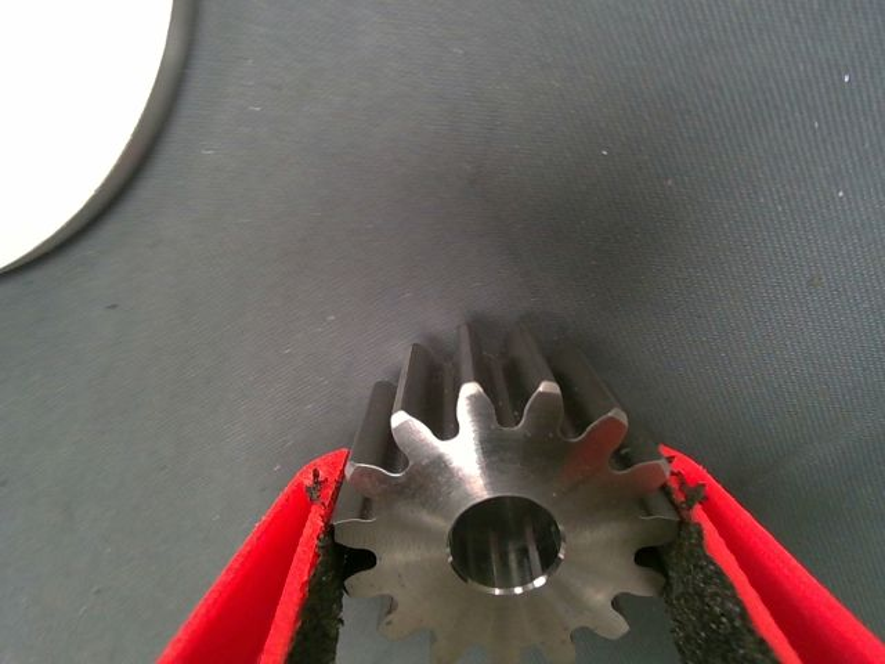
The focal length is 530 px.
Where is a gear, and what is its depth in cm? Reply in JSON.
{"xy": [505, 524], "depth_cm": 8.1}
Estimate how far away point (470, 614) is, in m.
0.08
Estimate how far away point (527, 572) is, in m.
0.08
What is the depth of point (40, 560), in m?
0.12
